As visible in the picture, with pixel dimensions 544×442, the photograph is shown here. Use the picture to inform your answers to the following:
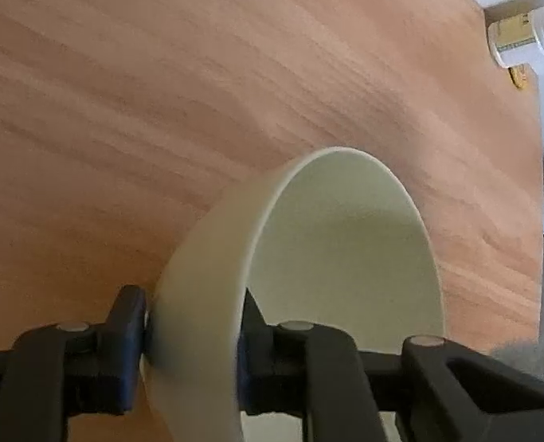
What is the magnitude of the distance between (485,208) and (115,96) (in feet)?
0.979

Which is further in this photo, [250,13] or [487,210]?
[487,210]

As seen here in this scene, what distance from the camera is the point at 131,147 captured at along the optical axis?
8.14 inches

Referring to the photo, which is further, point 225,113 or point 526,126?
point 526,126

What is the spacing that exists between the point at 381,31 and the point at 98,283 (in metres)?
0.230

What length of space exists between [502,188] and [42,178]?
36.2 centimetres

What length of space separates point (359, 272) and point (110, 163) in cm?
9.4

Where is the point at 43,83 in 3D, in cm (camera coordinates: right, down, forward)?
(-7.5, -4.5, 18.3)

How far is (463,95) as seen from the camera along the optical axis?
0.405 m

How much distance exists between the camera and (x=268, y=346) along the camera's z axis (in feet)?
0.366

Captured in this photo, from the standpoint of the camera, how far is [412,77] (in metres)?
0.354

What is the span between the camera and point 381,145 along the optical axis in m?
0.321

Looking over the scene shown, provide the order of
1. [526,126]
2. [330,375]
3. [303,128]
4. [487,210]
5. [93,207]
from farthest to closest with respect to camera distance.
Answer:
[526,126]
[487,210]
[303,128]
[93,207]
[330,375]

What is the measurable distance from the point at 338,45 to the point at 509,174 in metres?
0.225

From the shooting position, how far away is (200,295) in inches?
4.71

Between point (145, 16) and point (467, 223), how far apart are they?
0.868ft

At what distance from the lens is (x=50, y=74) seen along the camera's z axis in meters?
0.185

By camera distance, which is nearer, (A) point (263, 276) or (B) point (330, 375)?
(B) point (330, 375)

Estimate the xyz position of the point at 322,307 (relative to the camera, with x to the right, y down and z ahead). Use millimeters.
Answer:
(18, 30, 205)

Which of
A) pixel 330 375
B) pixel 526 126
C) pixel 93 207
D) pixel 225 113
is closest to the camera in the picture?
pixel 330 375

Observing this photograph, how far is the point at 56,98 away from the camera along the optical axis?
0.610ft

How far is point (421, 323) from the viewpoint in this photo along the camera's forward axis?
199 mm

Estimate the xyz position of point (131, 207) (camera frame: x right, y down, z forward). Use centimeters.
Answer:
(-4.9, -0.4, 20.5)
